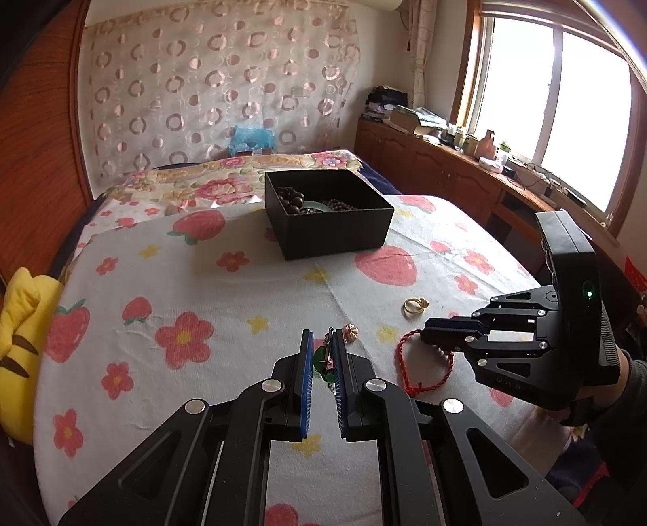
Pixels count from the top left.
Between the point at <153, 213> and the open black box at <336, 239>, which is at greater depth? point at <153, 213>
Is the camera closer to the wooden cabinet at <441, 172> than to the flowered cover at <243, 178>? nope
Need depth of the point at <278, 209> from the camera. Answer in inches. 10.2
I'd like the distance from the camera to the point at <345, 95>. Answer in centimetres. 177.1
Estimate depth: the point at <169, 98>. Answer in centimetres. 124.8
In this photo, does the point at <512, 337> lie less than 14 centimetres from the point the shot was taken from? nope
